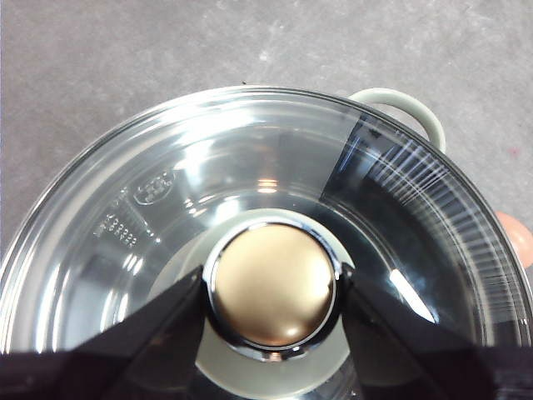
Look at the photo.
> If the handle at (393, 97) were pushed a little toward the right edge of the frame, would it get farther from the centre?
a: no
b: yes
b
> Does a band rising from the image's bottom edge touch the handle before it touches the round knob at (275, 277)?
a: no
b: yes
a
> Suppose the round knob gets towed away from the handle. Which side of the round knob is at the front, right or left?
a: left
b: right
a
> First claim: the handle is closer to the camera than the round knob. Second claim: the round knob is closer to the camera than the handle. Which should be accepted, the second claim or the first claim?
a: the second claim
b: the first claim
a
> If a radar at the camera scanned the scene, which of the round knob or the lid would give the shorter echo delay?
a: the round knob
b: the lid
a
